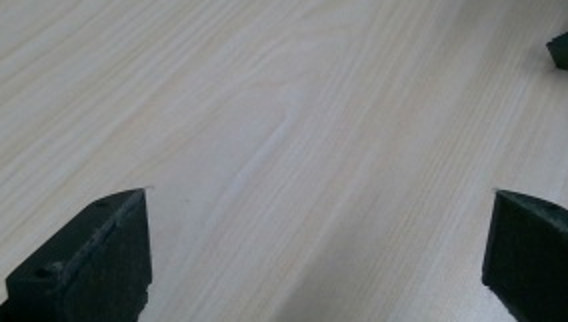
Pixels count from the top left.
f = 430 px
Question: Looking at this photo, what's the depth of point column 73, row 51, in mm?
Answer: 221

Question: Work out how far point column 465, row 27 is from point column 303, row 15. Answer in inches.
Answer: 3.5

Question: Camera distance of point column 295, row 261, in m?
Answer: 0.169

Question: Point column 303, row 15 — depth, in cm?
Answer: 24.2

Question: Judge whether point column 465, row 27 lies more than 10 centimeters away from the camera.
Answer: yes

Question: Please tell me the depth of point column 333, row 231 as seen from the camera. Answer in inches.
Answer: 6.9

